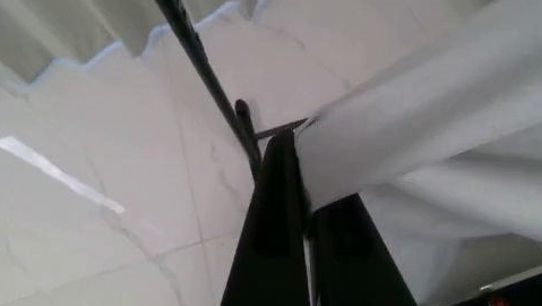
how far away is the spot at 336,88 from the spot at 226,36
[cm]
41.4 cm.

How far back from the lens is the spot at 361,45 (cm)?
113.0 cm.

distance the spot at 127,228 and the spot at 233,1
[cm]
78.7 cm.

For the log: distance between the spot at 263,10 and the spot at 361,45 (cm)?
35.7 cm.

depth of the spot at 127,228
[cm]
99.7 cm.

